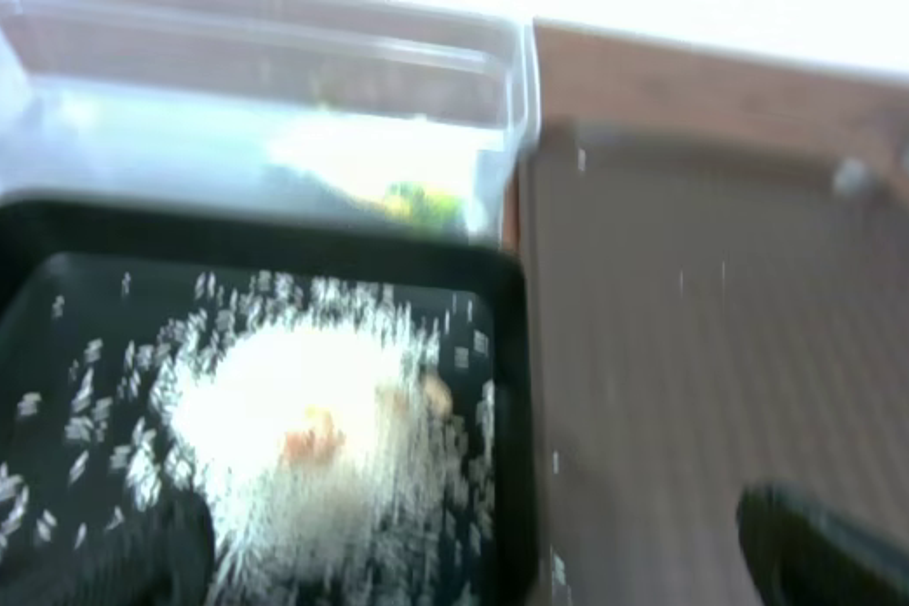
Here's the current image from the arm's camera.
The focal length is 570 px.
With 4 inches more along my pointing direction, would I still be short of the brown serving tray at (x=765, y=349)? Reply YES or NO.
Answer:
YES
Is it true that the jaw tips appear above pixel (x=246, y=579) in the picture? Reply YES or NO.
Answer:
YES
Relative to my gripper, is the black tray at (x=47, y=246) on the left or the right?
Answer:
left
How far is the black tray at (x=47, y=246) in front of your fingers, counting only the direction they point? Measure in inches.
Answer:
8.4 inches
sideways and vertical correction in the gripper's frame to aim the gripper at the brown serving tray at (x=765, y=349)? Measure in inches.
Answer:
right 6.9 inches, then down 3.7 inches
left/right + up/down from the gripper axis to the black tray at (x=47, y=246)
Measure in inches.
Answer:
left 9.0 inches, then down 1.1 inches
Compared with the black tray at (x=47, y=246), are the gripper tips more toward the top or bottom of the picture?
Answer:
bottom
